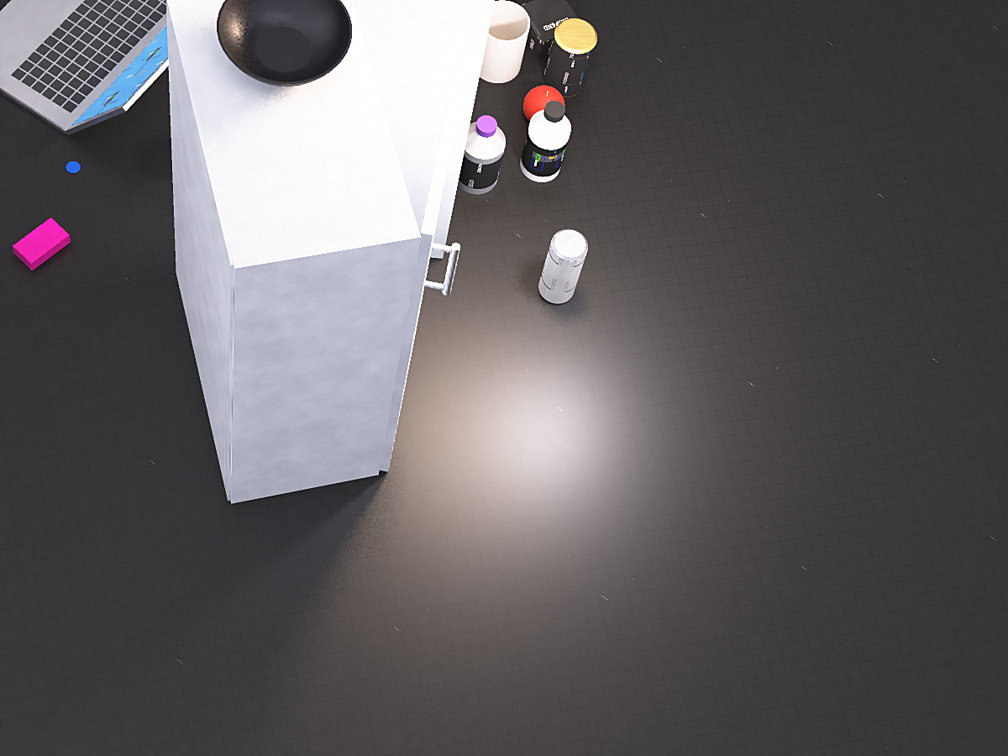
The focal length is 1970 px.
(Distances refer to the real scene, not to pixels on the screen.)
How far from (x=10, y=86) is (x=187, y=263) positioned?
1.703ft

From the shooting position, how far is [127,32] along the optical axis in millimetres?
3013

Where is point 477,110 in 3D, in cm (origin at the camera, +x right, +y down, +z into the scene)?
(-4.1, -41.3, 304.7)

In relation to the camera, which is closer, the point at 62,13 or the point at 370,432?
the point at 370,432

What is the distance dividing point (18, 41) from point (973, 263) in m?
1.493

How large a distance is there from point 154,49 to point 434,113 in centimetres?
57.0

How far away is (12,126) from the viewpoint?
2.927 metres

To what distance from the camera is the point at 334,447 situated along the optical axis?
8.613 ft

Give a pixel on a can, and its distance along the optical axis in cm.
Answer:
(563,265), 280.8 cm

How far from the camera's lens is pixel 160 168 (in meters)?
2.927

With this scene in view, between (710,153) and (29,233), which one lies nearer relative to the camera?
(29,233)

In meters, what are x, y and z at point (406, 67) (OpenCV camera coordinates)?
(-0.124, -0.392, 2.495)

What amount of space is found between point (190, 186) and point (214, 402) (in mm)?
343

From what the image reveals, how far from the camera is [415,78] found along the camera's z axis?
2.515 metres

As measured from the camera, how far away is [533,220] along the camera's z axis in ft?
9.745

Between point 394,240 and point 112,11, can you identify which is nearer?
point 394,240

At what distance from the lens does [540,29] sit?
3078 mm

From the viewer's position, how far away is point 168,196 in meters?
2.908
